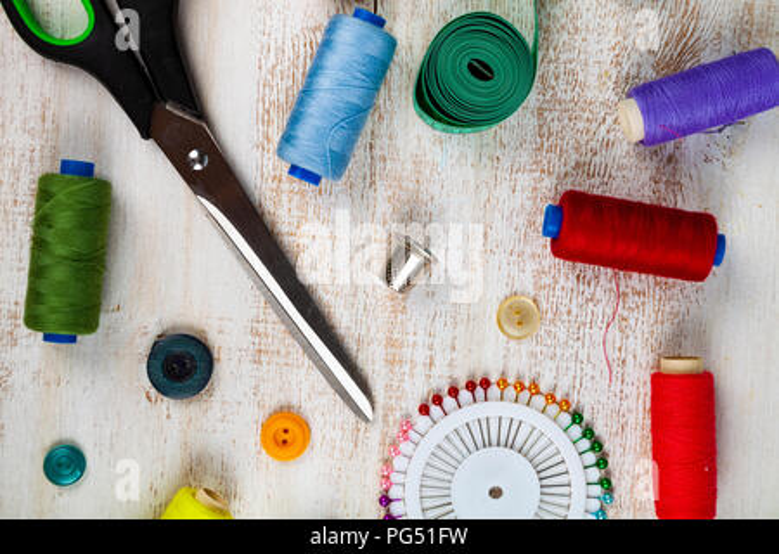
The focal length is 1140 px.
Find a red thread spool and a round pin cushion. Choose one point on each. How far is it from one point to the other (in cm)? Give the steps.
Red thread spool: at (634, 236), depth: about 40.1 cm
Round pin cushion: at (495, 459), depth: about 42.0 cm
Difference across the image: about 9.4 cm
Depth difference = 42.0 - 40.1 = 1.9 cm
Total distance = sqrt(difference across the image^2 + depth difference^2) = sqrt(9.4^2 + 1.9^2) = 9.6 cm
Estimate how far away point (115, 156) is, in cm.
41.5
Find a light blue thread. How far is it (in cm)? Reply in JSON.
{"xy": [336, 97], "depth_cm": 39.3}
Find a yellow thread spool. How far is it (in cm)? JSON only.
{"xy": [196, 506], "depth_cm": 40.5}
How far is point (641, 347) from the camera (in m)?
0.425
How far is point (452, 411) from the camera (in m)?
0.420
